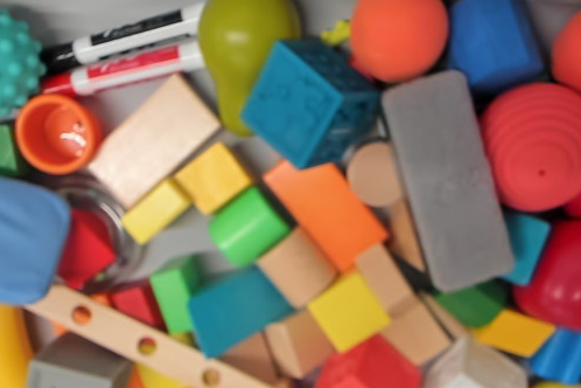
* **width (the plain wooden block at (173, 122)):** 44 mm
